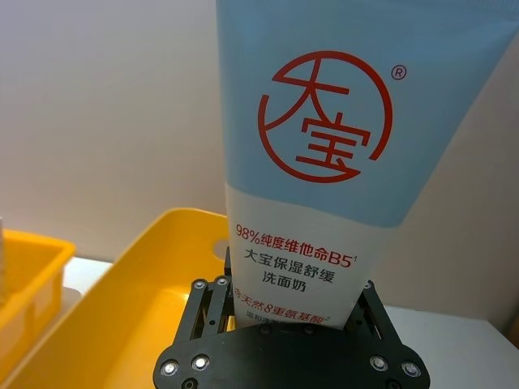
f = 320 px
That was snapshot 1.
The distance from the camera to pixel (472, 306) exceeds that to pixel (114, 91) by 14.9 cm.
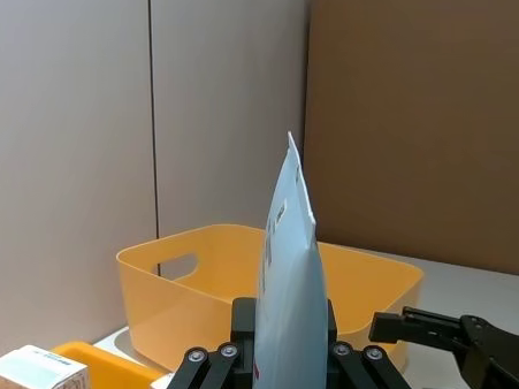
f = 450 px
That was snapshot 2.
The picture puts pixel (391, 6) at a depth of 79.6 cm.
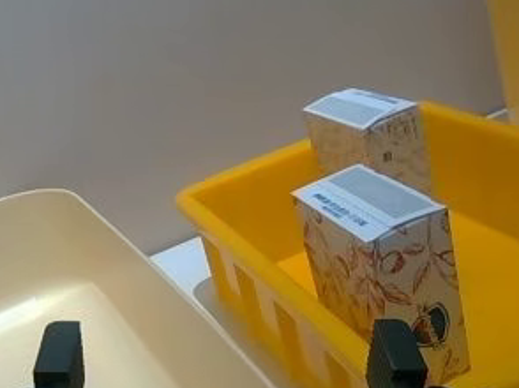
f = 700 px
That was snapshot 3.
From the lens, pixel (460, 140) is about 42.9 cm away.
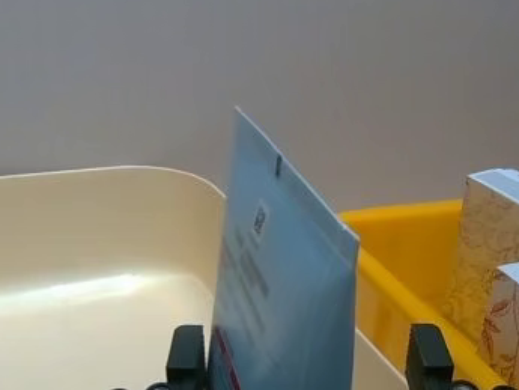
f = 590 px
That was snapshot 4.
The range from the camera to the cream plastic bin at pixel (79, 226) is 37.6 cm.
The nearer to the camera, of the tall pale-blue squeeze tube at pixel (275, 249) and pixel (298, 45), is the tall pale-blue squeeze tube at pixel (275, 249).
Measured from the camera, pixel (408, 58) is 42.7 cm away.
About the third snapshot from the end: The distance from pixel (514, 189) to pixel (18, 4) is 72.8 cm.
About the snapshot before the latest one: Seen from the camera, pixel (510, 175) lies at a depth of 39.8 cm.
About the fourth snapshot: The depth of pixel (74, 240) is 37.7 cm.
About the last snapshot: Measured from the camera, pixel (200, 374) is 16.6 cm away.
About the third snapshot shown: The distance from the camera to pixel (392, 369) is 16.9 cm.
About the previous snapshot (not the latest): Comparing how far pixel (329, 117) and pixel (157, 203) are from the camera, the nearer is pixel (329, 117).
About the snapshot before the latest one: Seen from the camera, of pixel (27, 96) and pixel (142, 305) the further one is pixel (27, 96).
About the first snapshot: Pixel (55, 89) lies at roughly 36.3 cm from the camera.
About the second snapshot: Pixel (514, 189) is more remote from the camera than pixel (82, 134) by 24.5 cm.
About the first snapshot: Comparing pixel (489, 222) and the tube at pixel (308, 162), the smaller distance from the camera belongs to the tube at pixel (308, 162).
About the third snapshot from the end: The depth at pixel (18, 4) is 41.8 cm.
